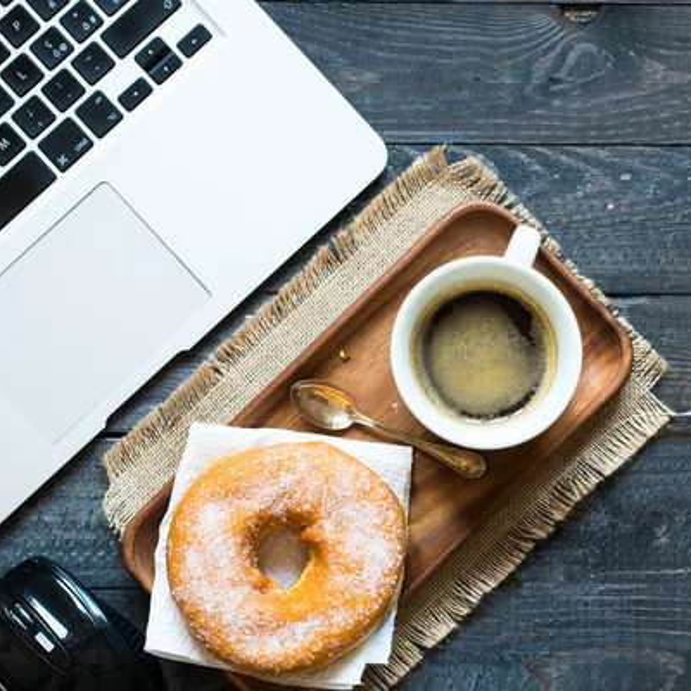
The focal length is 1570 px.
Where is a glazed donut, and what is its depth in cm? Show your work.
Location: (329, 576)
Endpoints: (182, 614), (394, 494)
Span in the image = sqrt((394 - 182)^2 + (614 - 494)^2) = 244 px
Physical span: about 11.3 cm
Distance = focal length * physical span / span in the image = 1570 * 11.3 / 244 = 72.7 cm
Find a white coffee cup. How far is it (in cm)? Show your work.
Location: (539, 297)
Endpoints: (470, 448), (519, 227)
Span in the image = sqrt((519 - 470)^2 + (448 - 227)^2) = 226 px
Physical span: about 10.4 cm
Distance = focal length * physical span / span in the image = 1570 * 10.4 / 226 = 72.2 cm
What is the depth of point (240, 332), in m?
0.782
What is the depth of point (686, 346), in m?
0.800
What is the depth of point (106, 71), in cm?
72.8
